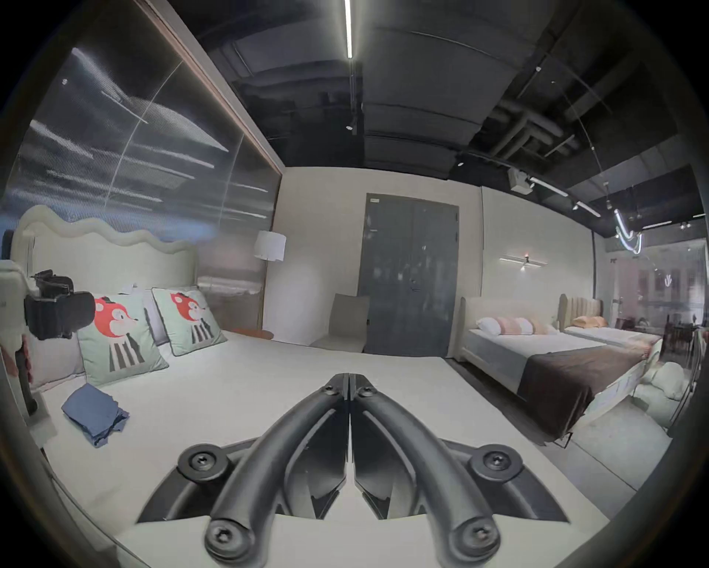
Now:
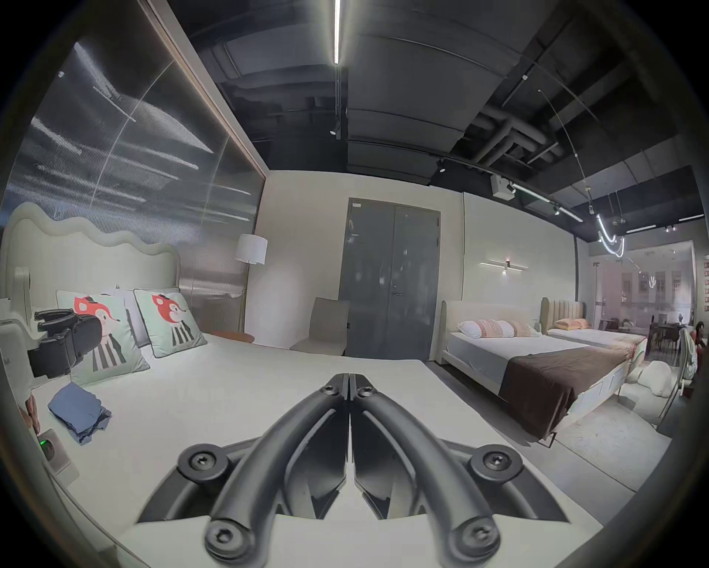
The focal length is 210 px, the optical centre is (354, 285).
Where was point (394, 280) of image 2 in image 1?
[413, 276]
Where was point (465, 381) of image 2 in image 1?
[483, 378]
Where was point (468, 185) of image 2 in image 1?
[486, 179]
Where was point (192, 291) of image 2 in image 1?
[211, 289]
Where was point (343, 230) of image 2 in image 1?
[362, 225]
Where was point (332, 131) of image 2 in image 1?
[349, 126]
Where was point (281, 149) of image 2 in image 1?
[296, 146]
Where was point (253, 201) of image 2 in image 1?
[270, 198]
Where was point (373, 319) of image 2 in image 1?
[392, 315]
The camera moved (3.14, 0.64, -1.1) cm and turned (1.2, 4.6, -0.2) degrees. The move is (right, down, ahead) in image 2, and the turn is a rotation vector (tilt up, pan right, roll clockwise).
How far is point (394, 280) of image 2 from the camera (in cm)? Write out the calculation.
Match in image 1: (413, 276)
Lens distortion: small
Corrected for the turn = (413, 276) rotated by (-1.2, -4.6, 0.2) degrees = (395, 281)
Disparity in x = 395 - 394 = 1 px, too small to triangulate
Depth ≈ 297.6 cm
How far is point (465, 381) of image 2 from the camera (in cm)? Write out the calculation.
Match in image 1: (483, 378)
Lens distortion: too large to triangulate
Depth ≈ 214.0 cm
